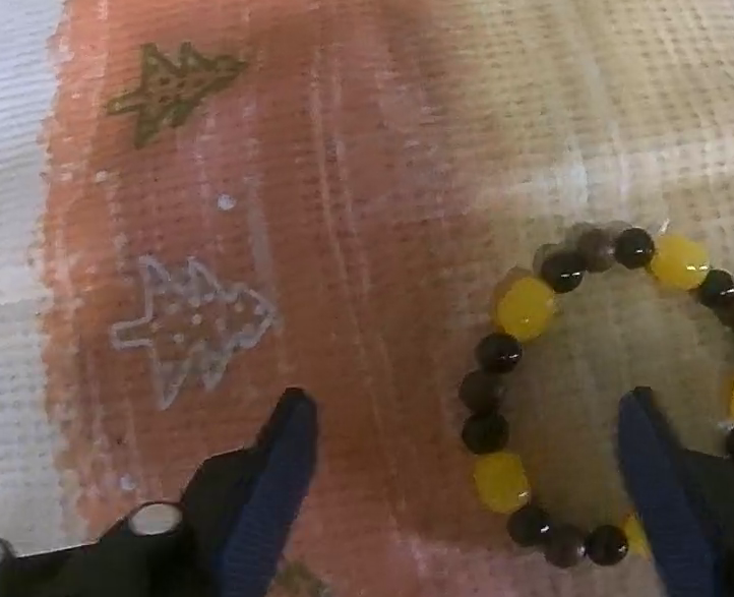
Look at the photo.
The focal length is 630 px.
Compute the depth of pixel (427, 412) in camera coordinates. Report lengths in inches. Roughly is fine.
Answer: Maybe 5 in.
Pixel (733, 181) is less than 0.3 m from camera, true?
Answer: yes
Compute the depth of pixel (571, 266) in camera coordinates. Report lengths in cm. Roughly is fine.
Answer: About 14 cm from the camera.
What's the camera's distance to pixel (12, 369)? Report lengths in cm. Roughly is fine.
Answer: Roughly 15 cm.
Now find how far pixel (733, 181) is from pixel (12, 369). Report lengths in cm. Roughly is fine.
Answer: I get 19 cm.
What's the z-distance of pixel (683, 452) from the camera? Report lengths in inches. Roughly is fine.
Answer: 3 in from the camera.
